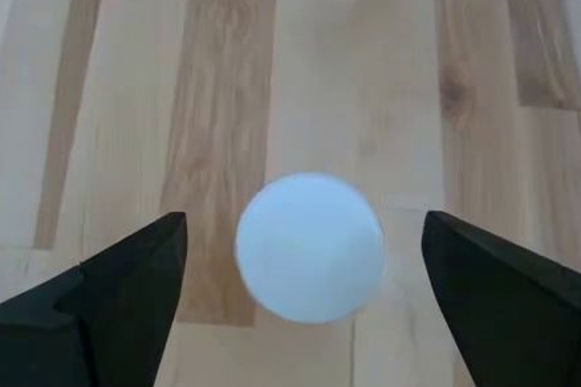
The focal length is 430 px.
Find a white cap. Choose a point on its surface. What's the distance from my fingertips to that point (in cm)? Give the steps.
Where the fingertips would meet: at (310, 232), depth ≈ 10.9 cm
White cap: at (312, 244), depth ≈ 13.1 cm
Forward = object depth − fingertip depth = 13.1 − 10.9 = 2.2 cm
Right of the fingertips ≈ 0.3 cm
Down from the fingertips ≈ 0.7 cm
Total distance = √(forward² + right² + down²) = √(2.2² + 0.3² + 0.7²) = 2.3 cm
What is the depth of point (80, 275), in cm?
7.0
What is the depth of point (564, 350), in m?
0.062
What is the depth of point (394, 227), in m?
0.203
